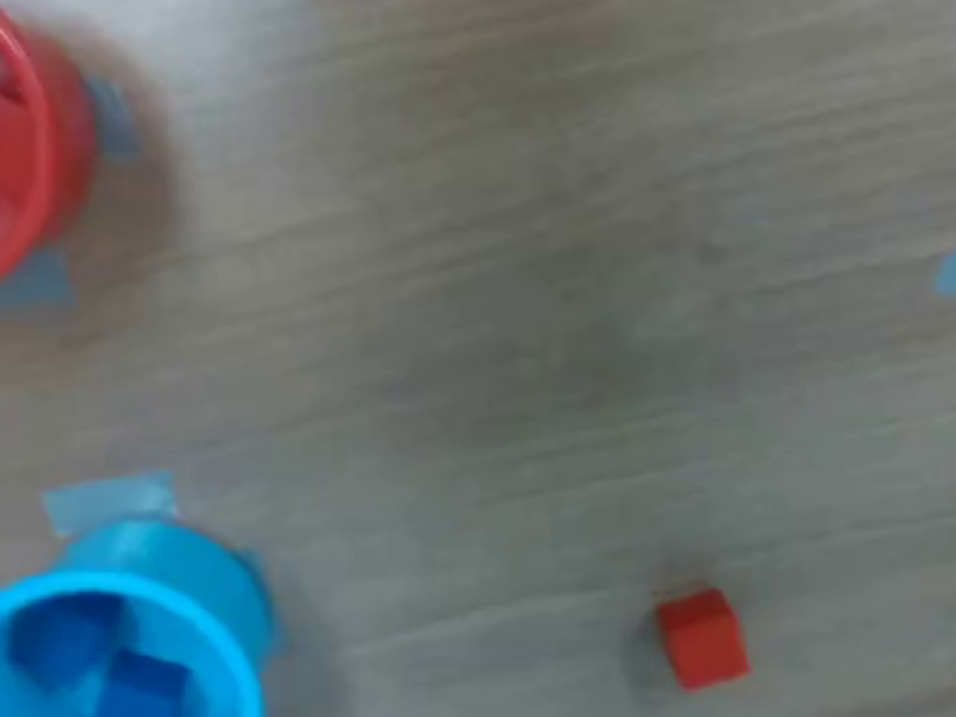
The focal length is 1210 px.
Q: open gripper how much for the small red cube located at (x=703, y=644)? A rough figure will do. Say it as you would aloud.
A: Three centimetres
